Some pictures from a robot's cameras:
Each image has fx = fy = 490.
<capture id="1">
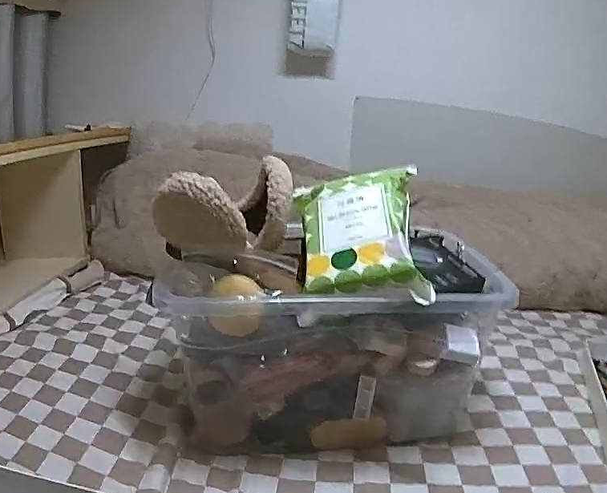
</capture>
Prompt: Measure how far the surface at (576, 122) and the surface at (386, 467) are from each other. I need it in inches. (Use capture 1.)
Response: 44.0

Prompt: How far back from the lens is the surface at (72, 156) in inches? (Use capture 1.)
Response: 39.2

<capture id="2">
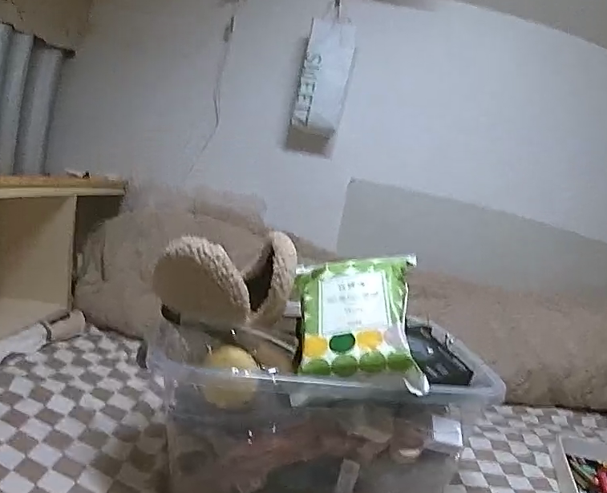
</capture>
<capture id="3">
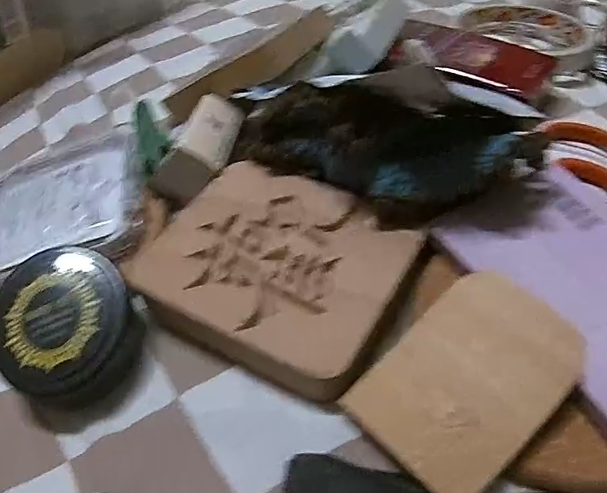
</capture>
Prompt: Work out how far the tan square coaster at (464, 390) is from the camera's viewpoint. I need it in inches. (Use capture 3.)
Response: 4.3

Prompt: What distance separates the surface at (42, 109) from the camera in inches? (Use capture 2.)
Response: 49.1

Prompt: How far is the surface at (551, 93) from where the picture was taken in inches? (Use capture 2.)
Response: 48.4

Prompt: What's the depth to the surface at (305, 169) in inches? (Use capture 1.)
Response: 46.5

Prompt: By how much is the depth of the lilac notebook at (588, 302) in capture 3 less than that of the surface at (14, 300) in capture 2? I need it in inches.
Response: 34.4

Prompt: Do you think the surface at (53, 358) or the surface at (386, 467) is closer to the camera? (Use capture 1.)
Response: surface at (386, 467)

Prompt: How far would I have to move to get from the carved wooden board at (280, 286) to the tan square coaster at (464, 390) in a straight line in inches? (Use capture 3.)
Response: 2.3

